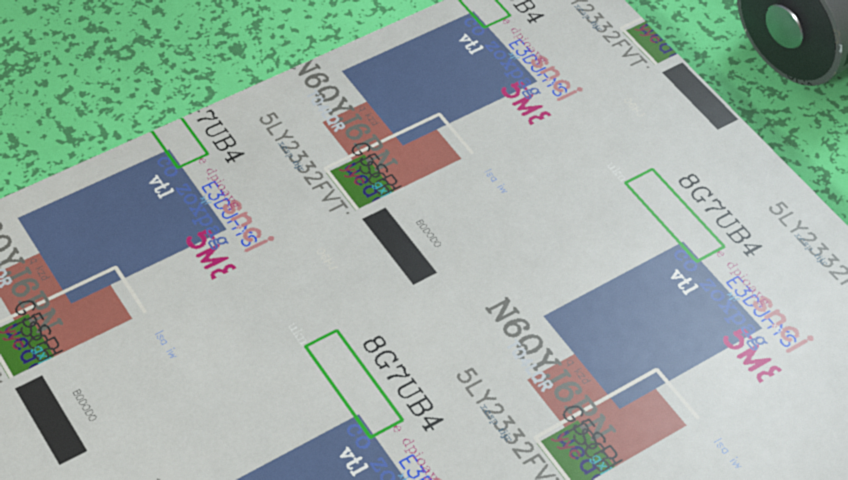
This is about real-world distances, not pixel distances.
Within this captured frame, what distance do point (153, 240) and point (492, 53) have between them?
94mm

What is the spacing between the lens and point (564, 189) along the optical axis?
0.384 meters

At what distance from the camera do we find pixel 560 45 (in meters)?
0.410

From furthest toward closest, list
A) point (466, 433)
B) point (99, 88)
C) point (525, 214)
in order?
point (99, 88) → point (525, 214) → point (466, 433)

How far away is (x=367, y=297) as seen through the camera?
1.198ft

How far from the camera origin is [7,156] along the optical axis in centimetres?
40.2

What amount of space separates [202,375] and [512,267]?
70 millimetres

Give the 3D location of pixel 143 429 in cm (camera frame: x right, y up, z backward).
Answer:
(-5.6, -3.8, -34.5)

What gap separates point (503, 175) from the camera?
386mm

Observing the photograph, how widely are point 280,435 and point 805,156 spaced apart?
5.72 inches

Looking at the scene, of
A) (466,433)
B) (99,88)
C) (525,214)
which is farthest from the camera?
(99,88)

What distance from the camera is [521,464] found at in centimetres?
34.1

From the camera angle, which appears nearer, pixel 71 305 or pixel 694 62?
pixel 71 305

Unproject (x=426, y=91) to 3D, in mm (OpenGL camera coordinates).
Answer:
(1, 34, -401)

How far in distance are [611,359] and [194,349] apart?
0.086m

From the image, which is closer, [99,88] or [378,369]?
[378,369]

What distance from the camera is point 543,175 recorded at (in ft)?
1.266

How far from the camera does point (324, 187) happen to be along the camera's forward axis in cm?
38.3

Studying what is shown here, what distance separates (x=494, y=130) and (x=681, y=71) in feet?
0.158

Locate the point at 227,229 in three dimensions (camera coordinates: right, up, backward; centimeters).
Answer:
(-4.3, 0.2, -37.6)

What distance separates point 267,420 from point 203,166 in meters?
0.068

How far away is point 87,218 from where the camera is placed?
0.377 meters

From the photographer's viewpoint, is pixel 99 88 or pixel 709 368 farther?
pixel 99 88
